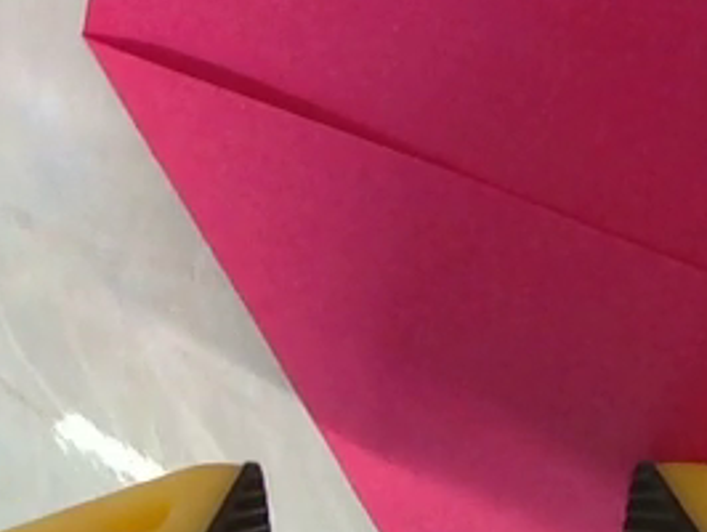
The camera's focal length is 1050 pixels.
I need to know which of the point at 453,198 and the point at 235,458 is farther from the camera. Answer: the point at 235,458
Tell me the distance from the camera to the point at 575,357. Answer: 91 millimetres
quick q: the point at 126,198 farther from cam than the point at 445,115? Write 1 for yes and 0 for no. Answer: 1
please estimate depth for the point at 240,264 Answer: 106 millimetres
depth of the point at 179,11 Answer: 98 millimetres
